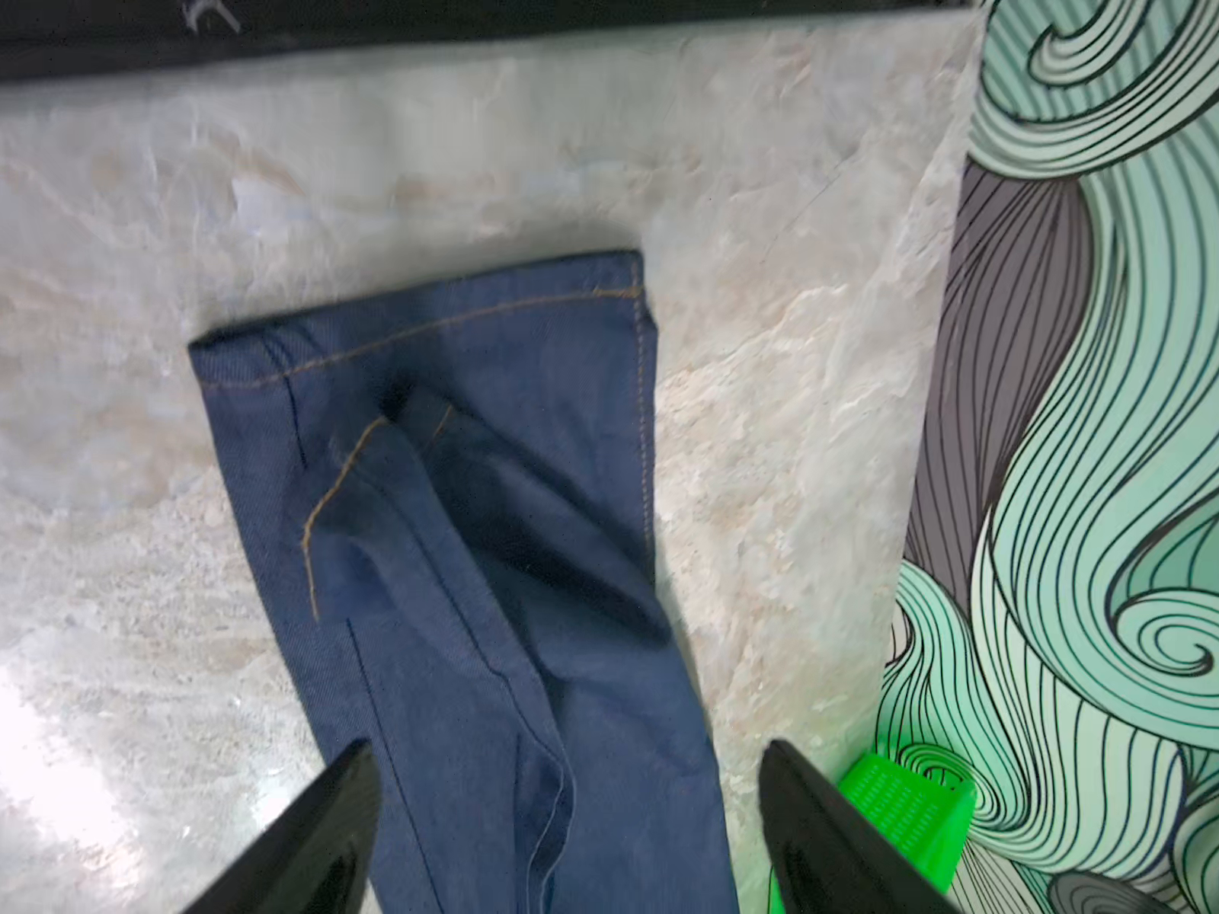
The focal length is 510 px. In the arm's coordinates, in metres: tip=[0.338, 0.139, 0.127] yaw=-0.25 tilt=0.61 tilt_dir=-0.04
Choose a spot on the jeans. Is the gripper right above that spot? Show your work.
Jeans: at (434, 423)
Where the gripper would land: (428, 590)
Gap right in the picture: about 0.020 m
Gap up in the picture: about 0.034 m
Picture right, in the arm's axes = (cos(yaw), sin(yaw)) = (cos(-0.25), sin(-0.25)) = (0.969, -0.247)
Picture up, in the arm's axes = (-sin(yaw), cos(yaw)) = (0.247, 0.969)
Move = gap right * picture right + gap up * picture up = 0.020 * (0.969, -0.247) + 0.034 * (0.247, 0.969) = (0.028, 0.028) m
New position = tip + move = (0.338, 0.139) + (0.028, 0.028) = (0.366, 0.167) m
Distance to move = sqrt(0.028^2 + 0.028^2) = 0.040 m
Lined up (within 0.02 m)? 0.040 >= 0.02, so no
